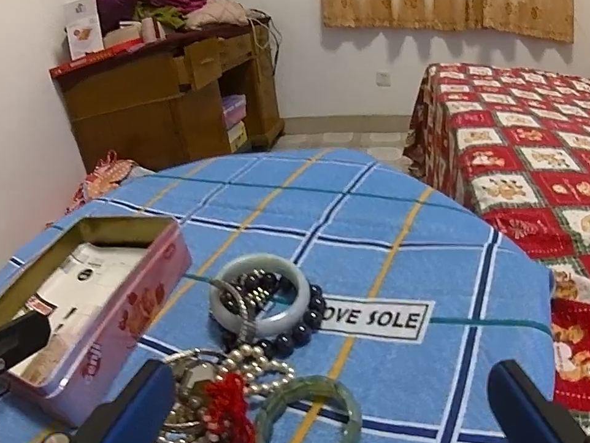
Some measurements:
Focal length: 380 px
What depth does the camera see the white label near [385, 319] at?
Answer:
25.2 cm
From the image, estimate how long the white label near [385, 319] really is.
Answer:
7.5 cm
